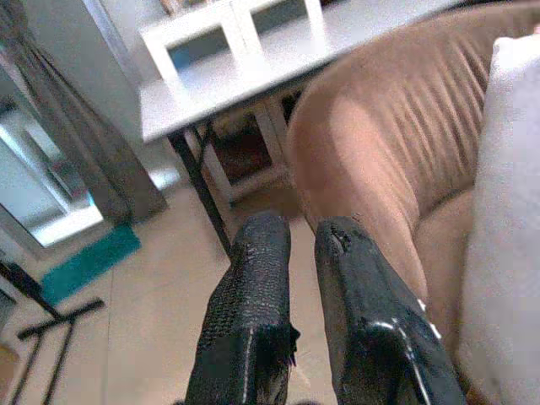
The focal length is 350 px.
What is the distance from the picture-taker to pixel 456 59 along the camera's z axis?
713mm

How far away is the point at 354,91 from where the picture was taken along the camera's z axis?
0.67 meters

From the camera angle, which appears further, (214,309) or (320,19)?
(320,19)

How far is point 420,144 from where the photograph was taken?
69.8cm

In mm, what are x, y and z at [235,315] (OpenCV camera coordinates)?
(-6, 20, 59)

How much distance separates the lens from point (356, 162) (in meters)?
0.56

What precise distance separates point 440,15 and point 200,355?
91.9 cm

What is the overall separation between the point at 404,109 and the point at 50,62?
4.492ft

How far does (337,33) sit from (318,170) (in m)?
0.59

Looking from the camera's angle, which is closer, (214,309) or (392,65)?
(214,309)

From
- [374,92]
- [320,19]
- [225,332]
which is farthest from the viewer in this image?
[320,19]

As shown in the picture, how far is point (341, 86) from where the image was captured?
673 mm

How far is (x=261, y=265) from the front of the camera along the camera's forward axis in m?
0.07

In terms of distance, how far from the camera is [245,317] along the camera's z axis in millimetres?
58

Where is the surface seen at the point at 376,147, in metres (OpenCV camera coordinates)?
(0.192, -0.103, 0.636)

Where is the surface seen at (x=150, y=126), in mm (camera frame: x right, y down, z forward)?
(-287, -177, 800)

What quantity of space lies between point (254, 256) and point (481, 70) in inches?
32.79

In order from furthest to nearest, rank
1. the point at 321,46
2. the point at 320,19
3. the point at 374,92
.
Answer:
the point at 320,19, the point at 321,46, the point at 374,92

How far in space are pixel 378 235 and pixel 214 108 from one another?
467 millimetres

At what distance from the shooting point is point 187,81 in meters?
1.07

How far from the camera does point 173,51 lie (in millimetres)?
1251

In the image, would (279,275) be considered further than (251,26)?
No

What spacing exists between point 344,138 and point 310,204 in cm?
13.7
